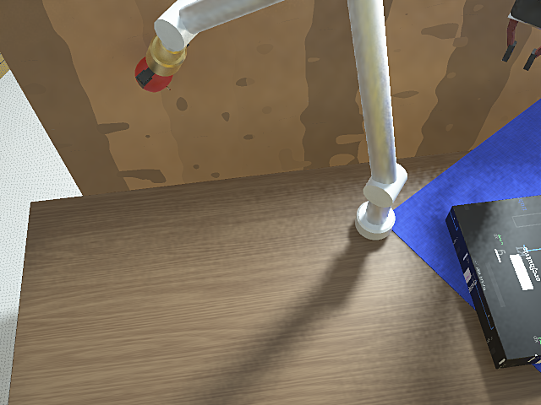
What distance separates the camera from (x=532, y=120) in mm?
1214

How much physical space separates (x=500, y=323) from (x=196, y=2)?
701mm

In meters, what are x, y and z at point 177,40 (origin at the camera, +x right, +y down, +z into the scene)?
(-0.138, -0.241, 0.826)

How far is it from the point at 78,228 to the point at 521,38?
104.6cm

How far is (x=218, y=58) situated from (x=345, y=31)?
27.4 centimetres

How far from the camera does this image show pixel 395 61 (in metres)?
1.259

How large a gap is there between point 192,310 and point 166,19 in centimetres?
50.2

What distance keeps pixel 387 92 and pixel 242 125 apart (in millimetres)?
639

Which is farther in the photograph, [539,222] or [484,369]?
[539,222]

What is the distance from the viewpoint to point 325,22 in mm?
1137

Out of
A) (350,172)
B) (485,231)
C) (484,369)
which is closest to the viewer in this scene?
(484,369)

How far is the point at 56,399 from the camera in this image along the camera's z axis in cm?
92.4

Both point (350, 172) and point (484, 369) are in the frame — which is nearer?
point (484, 369)

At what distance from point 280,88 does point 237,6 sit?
0.543 m

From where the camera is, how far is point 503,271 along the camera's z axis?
3.175 ft

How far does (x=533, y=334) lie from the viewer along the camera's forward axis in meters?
0.908

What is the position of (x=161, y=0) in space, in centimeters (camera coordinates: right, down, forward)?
(-20.6, -38.0, 104.1)

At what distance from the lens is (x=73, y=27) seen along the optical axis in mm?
1066

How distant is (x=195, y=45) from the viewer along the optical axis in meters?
1.143

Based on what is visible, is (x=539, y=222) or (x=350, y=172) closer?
(x=539, y=222)

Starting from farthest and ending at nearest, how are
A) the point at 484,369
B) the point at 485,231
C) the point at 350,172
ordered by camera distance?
1. the point at 350,172
2. the point at 485,231
3. the point at 484,369

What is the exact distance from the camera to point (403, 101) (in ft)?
4.542

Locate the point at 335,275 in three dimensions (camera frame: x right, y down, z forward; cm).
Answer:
(12.0, 13.6, 103.2)
